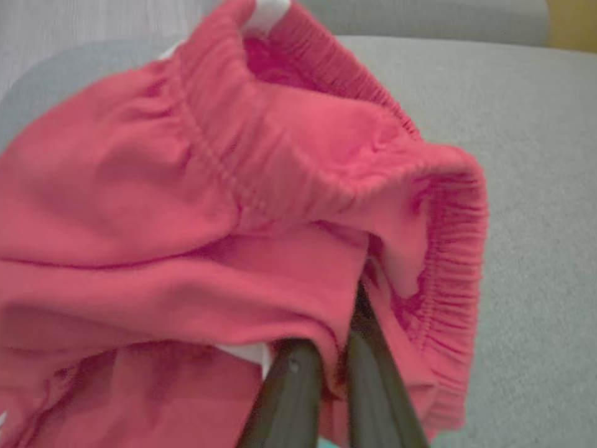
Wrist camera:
camera proximity the spot at column 134, row 29 vs the spot at column 482, row 20: The spot at column 482, row 20.
which nearer the spot at column 541, row 27 or the spot at column 79, row 28: The spot at column 541, row 27.
farthest of the spot at column 347, row 15 and the spot at column 26, row 46: The spot at column 26, row 46.
the spot at column 42, row 36 camera depth: 0.808 m.
real distance the spot at column 42, row 36 to the spot at column 79, row 28: 0.085 m.
